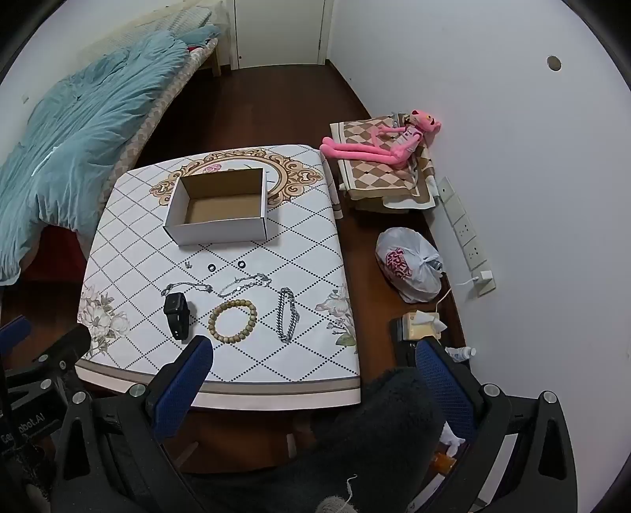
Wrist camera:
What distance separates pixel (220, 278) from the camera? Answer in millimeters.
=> 398 mm
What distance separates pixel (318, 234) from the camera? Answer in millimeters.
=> 447 mm
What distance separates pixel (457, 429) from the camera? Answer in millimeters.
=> 62 mm
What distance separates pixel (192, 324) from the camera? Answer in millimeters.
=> 360 mm
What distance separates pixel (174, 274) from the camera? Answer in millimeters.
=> 392 mm
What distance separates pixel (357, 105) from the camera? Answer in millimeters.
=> 1393 mm
